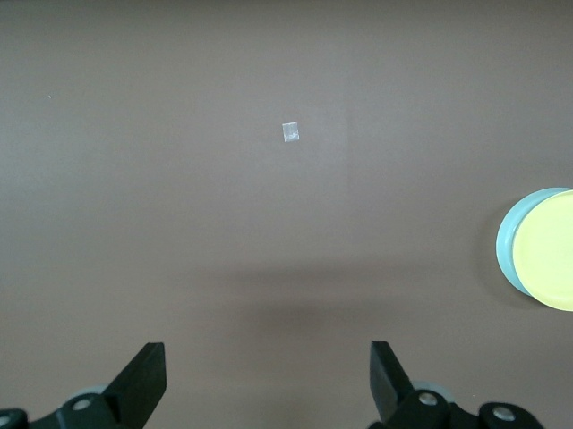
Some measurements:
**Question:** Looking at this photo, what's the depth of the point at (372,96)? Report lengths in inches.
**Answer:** 21.5 in

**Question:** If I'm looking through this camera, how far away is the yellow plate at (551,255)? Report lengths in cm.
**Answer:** 51.6 cm

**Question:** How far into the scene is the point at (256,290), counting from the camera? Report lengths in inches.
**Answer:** 23.4 in

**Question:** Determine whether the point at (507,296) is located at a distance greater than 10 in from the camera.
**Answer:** yes

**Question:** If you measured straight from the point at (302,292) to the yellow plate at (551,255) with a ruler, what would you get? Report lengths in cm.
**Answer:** 38.5 cm

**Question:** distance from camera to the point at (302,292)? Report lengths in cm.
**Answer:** 58.7 cm

